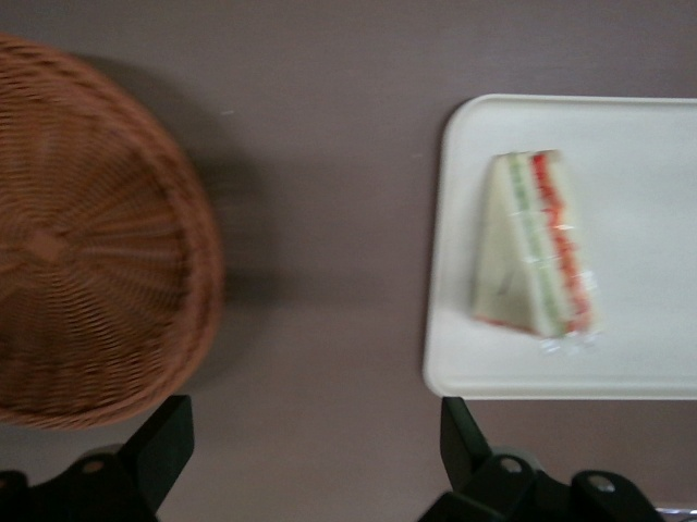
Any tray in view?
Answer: yep
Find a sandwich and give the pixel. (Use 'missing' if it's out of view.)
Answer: x=536, y=245
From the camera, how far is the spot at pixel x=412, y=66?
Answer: 31.0 cm
